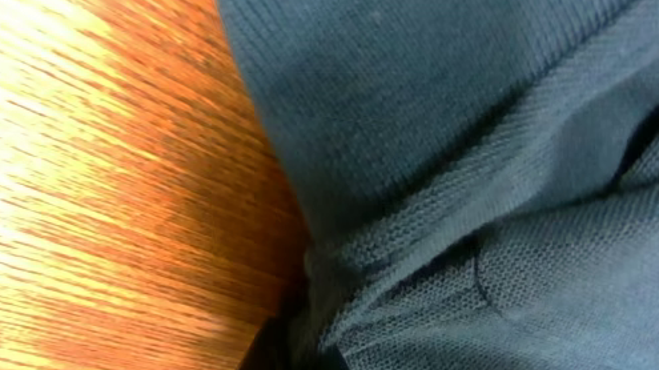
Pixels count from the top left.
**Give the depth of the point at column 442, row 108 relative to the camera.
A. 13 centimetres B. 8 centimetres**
B

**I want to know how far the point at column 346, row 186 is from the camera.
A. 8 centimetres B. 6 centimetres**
A

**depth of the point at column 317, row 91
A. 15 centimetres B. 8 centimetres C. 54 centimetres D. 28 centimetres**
B

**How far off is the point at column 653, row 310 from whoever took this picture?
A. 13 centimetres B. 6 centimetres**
A

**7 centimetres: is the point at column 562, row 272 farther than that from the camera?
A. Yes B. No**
A

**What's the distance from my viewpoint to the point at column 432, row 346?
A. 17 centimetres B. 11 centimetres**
B

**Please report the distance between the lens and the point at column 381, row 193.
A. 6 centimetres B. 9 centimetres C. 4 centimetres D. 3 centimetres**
B

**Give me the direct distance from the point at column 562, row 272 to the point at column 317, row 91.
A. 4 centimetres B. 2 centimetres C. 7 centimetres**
C

